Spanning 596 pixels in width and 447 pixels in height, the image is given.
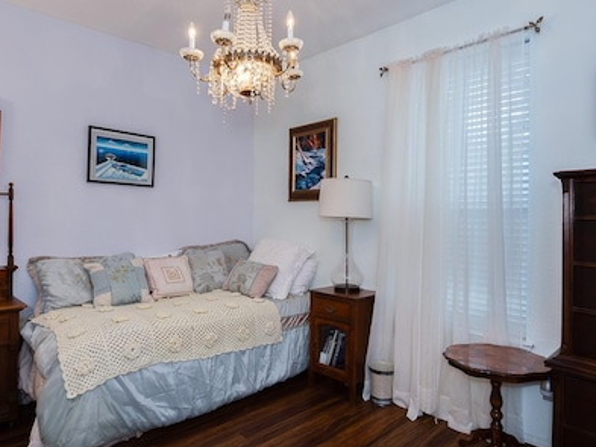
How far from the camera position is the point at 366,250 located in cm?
327

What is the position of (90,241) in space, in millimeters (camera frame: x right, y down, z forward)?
(-1698, 148, 3244)

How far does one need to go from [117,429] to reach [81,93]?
8.23 feet

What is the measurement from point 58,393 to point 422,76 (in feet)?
9.79

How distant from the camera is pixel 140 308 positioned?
8.98 feet

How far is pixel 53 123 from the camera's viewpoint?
3.06 meters

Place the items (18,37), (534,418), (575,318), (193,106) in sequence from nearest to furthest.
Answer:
(575,318) → (534,418) → (18,37) → (193,106)

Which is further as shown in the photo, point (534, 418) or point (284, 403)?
point (284, 403)

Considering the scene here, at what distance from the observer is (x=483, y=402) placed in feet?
8.15

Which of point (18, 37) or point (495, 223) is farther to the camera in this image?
point (18, 37)

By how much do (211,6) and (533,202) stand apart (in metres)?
2.49

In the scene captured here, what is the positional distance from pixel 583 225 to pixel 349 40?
239 centimetres

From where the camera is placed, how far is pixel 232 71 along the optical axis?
1863 millimetres

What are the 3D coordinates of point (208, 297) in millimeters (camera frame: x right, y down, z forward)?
(-711, 588, 3157)

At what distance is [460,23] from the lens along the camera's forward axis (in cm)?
275

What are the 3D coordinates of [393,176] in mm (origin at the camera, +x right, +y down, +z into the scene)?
(704, -348, 2965)

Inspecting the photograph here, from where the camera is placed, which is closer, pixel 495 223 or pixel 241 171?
pixel 495 223

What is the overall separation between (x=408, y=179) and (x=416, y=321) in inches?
39.7

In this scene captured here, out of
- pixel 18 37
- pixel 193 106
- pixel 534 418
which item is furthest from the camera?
pixel 193 106

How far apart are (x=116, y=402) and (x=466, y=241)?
2.31 meters

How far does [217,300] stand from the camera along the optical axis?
3.03 metres

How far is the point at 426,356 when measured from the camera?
271cm

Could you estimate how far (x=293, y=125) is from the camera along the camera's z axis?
12.8 ft
